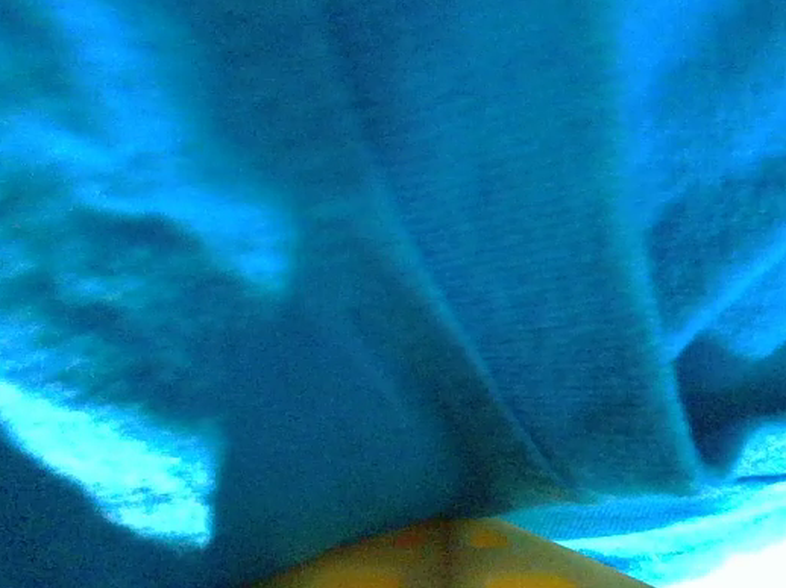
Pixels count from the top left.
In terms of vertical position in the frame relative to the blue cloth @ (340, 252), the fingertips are further down.
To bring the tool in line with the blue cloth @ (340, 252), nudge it left.
